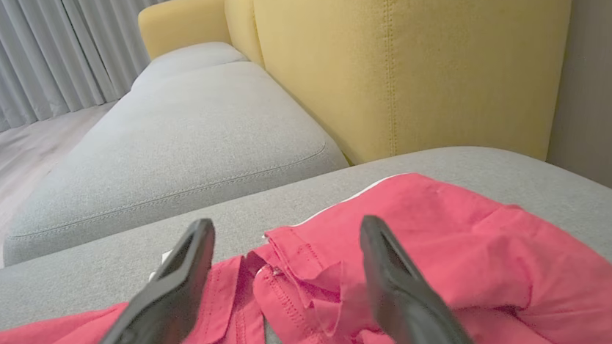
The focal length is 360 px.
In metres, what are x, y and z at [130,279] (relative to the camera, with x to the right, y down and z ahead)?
(-0.137, 0.085, 0.269)

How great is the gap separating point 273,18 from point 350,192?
2.912 feet

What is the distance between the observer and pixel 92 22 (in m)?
3.06

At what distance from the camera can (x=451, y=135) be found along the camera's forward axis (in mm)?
549

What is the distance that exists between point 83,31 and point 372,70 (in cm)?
341.1

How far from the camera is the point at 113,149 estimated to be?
639 mm

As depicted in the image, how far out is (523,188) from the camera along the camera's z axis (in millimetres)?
329

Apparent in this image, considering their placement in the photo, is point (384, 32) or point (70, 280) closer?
point (70, 280)

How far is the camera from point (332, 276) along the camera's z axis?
16.6 centimetres

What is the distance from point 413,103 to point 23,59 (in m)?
3.69

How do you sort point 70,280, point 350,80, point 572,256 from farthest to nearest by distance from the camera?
point 350,80 → point 70,280 → point 572,256

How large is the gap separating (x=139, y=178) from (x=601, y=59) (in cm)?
68.7

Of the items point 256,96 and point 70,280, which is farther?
point 256,96

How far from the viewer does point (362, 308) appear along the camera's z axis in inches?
6.00

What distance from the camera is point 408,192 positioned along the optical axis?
0.860 ft

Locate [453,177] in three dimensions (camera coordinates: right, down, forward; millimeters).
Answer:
(143, 6, 363)

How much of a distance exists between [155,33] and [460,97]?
2517 millimetres

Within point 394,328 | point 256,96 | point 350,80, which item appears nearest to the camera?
point 394,328

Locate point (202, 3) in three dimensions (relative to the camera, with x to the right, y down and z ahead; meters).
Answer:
(-0.699, -1.140, 2.482)

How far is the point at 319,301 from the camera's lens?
6.46 inches

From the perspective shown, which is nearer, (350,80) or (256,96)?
(350,80)

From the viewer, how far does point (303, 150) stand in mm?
570

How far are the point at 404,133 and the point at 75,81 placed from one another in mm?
3524
